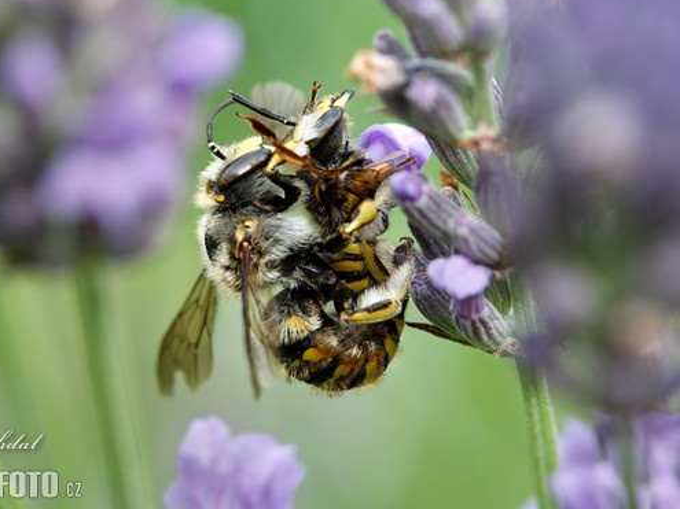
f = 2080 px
Between point column 606, row 325 and the mating pair of bee near column 296, row 250, the distance is 3.7cm.
The straight-line distance between point column 118, row 200 and point column 374, row 299 is 2.0cm.
The camera depth at the mating pair of bee is 10.5cm.
The camera depth at point column 374, row 299 is 10.3cm.
The distance from the camera to point column 606, row 325 is 6.9cm.
